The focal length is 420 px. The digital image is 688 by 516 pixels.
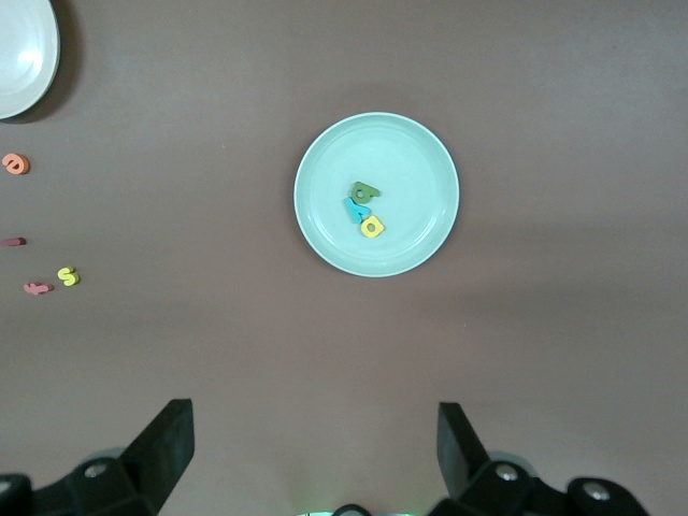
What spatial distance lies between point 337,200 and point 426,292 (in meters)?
0.172

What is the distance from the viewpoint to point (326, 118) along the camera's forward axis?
50.3cm

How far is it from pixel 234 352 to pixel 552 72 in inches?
21.37

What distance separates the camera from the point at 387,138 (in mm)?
500

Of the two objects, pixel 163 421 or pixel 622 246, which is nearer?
pixel 163 421

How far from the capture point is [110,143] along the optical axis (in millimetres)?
518

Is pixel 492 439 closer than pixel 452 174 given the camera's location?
No

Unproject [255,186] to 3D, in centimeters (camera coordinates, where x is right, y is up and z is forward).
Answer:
(-11.6, 9.3, 52.8)

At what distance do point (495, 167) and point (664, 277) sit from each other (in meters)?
0.276

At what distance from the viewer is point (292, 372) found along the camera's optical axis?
0.599 meters

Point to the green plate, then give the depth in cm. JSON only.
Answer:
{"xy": [414, 162], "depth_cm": 50.7}

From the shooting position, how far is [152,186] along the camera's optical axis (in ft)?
1.744

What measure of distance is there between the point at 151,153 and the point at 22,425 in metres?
0.481

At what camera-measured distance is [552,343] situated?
0.573 meters

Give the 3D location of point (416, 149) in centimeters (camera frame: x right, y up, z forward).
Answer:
(8.4, 13.2, 50.1)

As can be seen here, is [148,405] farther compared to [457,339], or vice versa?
[148,405]

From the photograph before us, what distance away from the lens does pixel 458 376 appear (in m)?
0.592

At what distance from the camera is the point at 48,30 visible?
47.2cm
